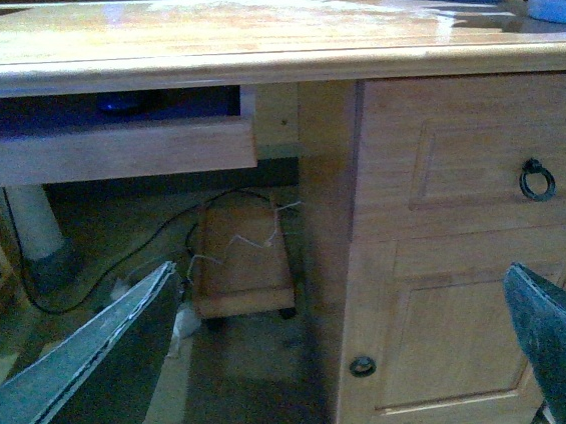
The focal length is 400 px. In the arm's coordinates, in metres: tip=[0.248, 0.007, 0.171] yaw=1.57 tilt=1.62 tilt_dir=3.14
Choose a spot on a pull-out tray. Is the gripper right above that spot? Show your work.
Pull-out tray: pixel (116, 149)
Where the gripper would land: (336, 303)
Error right in the image: about -0.176 m
Error up in the image: about 0.244 m
Image right, in the arm's axes = (cos(yaw), sin(yaw)) = (cos(1.57), sin(1.57)) = (0.001, 1.000)
Image up, in the arm's axes = (-sin(yaw), cos(yaw)) = (-1.000, 0.001)
Move = error right * image right + error up * image up = -0.176 * (0.001, 1.000) + 0.244 * (-1.000, 0.001) = (-0.244, -0.176) m
New position = tip + move = (0.248, 0.007) + (-0.244, -0.176) = (0.004, -0.169) m
Length of the move = sqrt((-0.244)^2 + (-0.176)^2) = 0.301 m
Lined up (within 0.02 m)? 0.301 >= 0.02, so no
